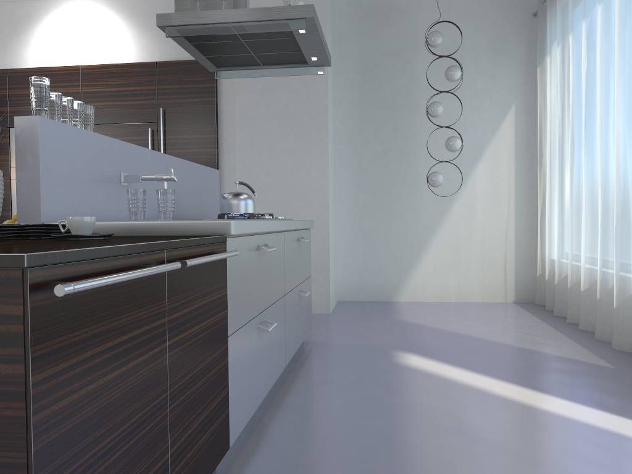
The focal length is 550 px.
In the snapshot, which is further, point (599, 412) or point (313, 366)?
point (313, 366)

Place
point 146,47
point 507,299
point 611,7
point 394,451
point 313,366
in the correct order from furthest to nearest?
point 507,299
point 146,47
point 611,7
point 313,366
point 394,451

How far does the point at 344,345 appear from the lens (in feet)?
13.0

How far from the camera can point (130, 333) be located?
120 cm

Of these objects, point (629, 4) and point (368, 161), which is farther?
point (368, 161)

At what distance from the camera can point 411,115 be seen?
602 centimetres

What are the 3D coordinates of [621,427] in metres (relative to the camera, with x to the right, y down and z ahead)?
(1.32, 0.82, 2.36)

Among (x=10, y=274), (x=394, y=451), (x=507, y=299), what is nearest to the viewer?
(x=10, y=274)

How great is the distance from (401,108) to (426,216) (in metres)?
1.22

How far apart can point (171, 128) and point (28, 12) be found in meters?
1.97

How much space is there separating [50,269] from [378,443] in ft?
5.47

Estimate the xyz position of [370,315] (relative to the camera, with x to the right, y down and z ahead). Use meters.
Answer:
(0.51, 0.75, 5.20)

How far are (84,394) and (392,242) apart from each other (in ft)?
17.2

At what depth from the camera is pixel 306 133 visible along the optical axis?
5.31 m

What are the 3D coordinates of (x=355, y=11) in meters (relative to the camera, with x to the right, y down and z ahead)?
(0.44, -2.50, 6.06)

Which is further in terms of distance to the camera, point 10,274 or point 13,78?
point 13,78

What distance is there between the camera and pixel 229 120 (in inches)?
213

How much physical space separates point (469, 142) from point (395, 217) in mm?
1135

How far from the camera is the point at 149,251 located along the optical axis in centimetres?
133

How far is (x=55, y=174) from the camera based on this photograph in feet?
6.93

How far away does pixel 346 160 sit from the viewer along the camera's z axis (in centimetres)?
613

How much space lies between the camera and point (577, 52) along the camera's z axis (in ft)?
14.9

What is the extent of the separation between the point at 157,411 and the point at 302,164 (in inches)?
163
